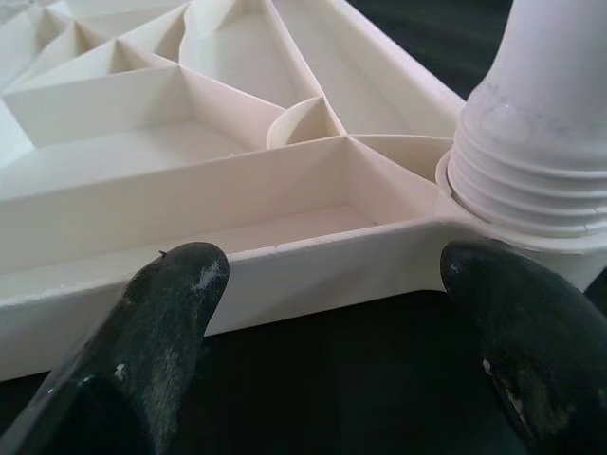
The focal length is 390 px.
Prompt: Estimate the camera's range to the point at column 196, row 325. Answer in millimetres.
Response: 77 mm

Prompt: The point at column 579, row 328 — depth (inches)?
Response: 2.4 in

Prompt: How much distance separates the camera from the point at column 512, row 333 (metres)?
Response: 0.068 m

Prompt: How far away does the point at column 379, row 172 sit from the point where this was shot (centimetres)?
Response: 13.2 cm

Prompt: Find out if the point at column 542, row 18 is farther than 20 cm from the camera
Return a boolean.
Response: False

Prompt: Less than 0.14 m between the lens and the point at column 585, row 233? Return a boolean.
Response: True

